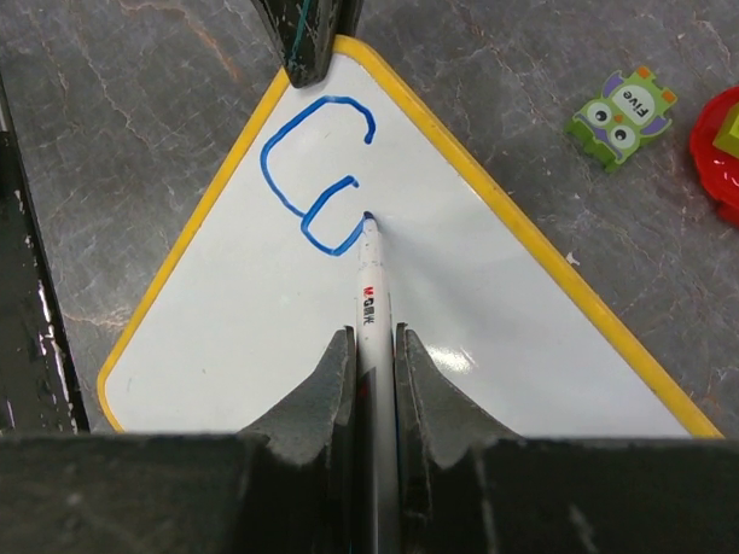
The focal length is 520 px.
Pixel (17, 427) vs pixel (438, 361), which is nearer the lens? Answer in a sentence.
Weighing pixel (17, 427) against pixel (438, 361) for camera distance, the nearer is pixel (438, 361).

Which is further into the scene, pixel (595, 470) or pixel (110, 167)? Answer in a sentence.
In terms of distance to the camera, between pixel (595, 470) and pixel (110, 167) the larger belongs to pixel (110, 167).

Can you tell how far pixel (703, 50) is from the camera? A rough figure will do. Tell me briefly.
The distance between the lens and pixel (703, 50) is 0.39 meters.

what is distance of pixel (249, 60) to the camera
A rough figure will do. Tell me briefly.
The image puts pixel (249, 60) at a depth of 0.39 meters.

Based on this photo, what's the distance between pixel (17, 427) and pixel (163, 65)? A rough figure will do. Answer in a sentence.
Taking depth into account, pixel (17, 427) and pixel (163, 65) are 0.27 meters apart.

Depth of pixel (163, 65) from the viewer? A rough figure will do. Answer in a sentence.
From where the picture was taken, pixel (163, 65) is about 0.39 meters away.

